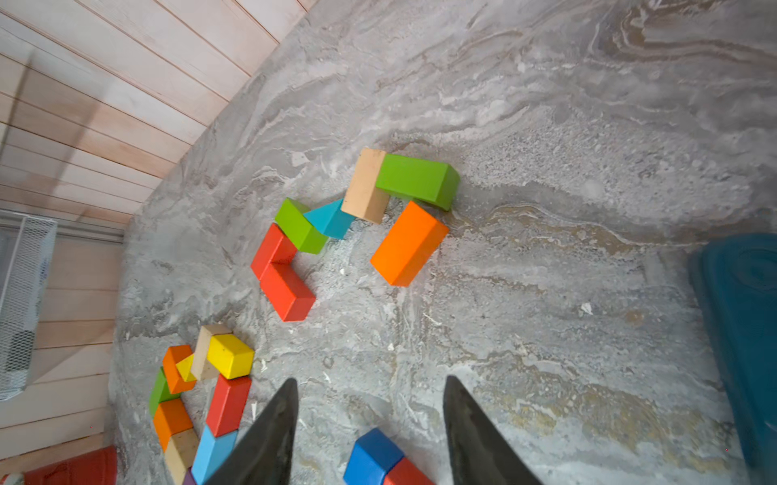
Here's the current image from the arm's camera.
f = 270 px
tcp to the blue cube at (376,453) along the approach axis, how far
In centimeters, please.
roughly 5.3 cm
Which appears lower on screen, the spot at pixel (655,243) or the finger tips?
the finger tips
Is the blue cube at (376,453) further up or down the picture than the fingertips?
down
